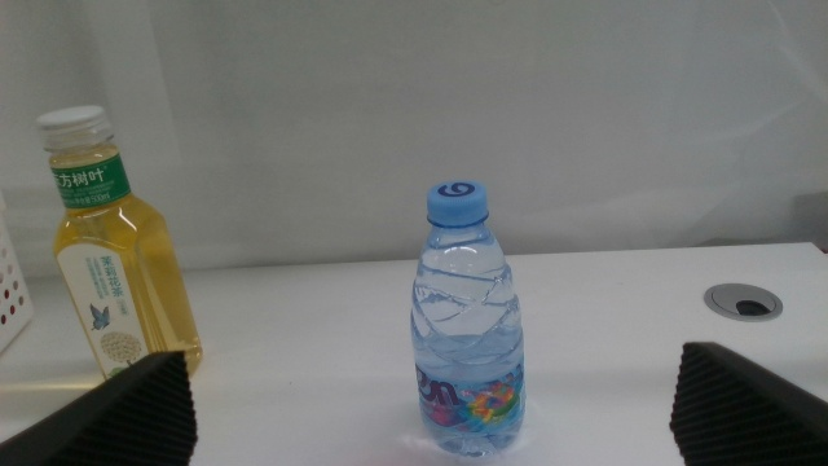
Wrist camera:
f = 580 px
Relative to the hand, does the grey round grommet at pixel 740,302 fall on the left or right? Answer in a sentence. To center on the grey round grommet at pixel 740,302, the arm must translate right.
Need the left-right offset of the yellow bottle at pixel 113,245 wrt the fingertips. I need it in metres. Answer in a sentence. The off-center distance of the yellow bottle at pixel 113,245 from the gripper centerline is 0.197 m left.
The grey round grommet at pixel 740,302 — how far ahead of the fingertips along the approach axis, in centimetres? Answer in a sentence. The along-axis distance from the fingertips to the grey round grommet at pixel 740,302 works out to 33.2 cm.
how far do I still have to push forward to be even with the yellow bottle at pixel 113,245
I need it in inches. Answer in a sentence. In the gripper's forward direction, the gap from the tips to the yellow bottle at pixel 113,245 measures 9.7 in.
